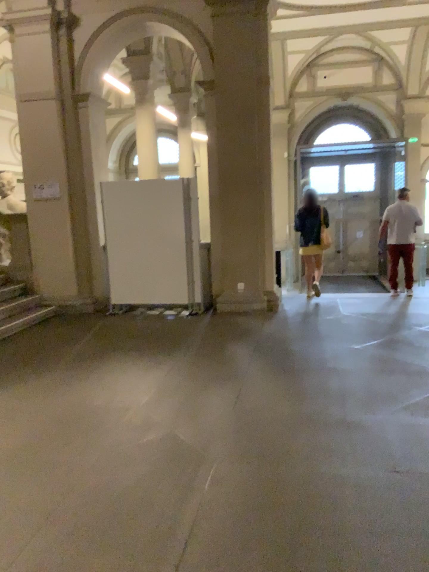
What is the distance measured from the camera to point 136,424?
11.1 feet

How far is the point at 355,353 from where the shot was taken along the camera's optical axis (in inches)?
186

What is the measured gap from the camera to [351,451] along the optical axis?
288cm

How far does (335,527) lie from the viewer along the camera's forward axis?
2.22 m

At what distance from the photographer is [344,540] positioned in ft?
6.99

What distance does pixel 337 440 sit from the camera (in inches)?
119

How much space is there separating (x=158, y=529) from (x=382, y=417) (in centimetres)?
178

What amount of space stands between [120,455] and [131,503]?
507mm

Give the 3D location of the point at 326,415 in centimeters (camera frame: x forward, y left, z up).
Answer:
(338, -79, -93)

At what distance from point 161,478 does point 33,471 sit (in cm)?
77

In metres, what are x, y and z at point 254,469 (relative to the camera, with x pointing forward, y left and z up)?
(2.73, -0.23, -1.06)

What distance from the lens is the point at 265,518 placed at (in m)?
2.30

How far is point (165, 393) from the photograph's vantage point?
393 centimetres

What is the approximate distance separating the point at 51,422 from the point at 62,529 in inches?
50.4

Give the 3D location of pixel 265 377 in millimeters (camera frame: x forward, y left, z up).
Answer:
(4195, -444, -821)

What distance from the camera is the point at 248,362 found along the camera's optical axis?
183 inches
